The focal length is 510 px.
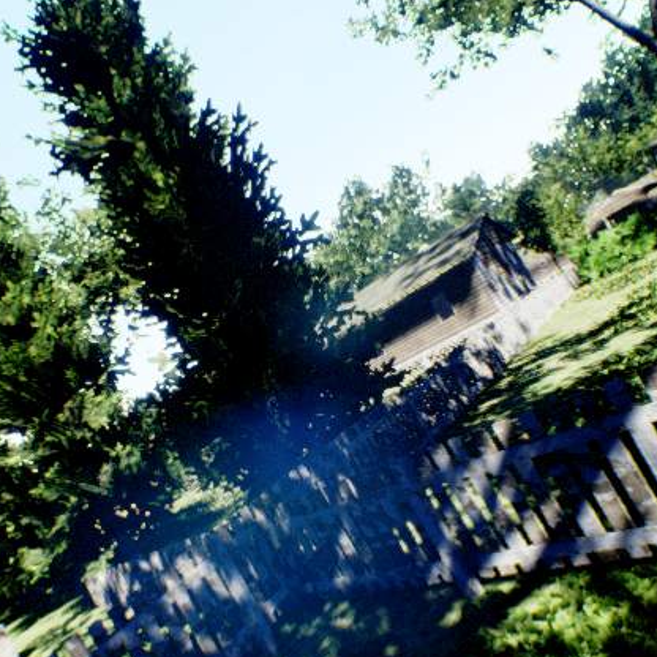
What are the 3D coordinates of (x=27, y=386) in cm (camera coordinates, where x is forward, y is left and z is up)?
(1263, 781, -152)

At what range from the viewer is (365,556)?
5073 mm

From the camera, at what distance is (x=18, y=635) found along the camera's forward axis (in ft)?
48.4

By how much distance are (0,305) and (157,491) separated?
691 cm

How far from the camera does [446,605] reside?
4.40m

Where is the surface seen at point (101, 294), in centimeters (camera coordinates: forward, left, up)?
(3526, 1605, 228)

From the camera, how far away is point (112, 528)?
12692 mm

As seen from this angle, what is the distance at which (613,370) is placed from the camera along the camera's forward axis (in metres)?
8.83

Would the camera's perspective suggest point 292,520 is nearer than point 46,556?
Yes

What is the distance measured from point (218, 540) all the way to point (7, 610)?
14248 millimetres

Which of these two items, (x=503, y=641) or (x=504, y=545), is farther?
(x=504, y=545)

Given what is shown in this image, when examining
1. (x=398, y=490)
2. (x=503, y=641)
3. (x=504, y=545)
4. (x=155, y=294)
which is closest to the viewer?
(x=503, y=641)

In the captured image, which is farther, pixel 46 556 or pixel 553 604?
pixel 46 556

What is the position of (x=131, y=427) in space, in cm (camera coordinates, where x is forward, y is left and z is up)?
(1274, 514, -260)

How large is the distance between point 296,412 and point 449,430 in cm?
374

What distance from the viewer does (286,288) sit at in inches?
391

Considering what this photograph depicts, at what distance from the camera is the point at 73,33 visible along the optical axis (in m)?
9.95

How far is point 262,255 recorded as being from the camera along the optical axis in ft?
32.8

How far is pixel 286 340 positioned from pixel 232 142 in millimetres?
4407

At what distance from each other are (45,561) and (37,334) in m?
5.68

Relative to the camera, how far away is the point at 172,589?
15.3 ft

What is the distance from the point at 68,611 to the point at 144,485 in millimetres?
4376

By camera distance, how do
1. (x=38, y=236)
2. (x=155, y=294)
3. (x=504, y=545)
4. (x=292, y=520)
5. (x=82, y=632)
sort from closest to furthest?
1. (x=504, y=545)
2. (x=292, y=520)
3. (x=155, y=294)
4. (x=82, y=632)
5. (x=38, y=236)
